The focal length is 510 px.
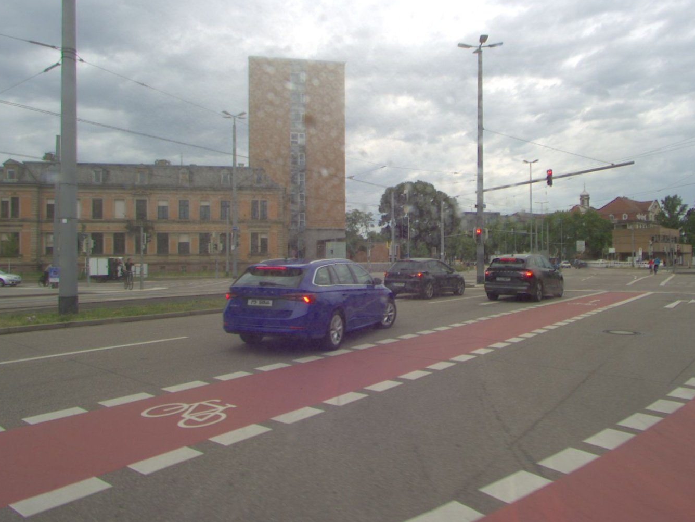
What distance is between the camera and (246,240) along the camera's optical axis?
6719cm

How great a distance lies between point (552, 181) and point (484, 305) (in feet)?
45.0

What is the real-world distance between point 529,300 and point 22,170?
67.1m

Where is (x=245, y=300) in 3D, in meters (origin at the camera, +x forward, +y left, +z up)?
(7.90, 1.55, -0.58)

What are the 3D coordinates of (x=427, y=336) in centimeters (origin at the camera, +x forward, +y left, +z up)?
(994, -157, -142)

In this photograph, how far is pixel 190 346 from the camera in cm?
870

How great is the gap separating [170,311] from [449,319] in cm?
699

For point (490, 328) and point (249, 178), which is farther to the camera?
point (249, 178)

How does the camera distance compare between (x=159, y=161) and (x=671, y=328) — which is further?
(x=159, y=161)

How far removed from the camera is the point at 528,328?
11027mm

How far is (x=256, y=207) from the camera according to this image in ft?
222

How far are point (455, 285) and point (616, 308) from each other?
591 centimetres

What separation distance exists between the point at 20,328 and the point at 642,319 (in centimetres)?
1409

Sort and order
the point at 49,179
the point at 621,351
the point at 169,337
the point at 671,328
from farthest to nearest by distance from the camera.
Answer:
the point at 49,179 → the point at 671,328 → the point at 169,337 → the point at 621,351

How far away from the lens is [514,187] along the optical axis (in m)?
28.6

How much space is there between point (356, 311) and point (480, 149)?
2299cm

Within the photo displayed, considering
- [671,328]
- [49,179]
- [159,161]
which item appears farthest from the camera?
[159,161]

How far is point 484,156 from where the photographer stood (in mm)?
29931

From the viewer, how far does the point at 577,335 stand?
32.7 ft

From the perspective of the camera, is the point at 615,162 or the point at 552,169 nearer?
the point at 552,169

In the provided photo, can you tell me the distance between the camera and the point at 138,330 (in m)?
10.5

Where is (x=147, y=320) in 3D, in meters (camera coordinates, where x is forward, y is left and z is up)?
(12.16, 4.66, -1.33)

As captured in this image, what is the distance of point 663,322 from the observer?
12.1m
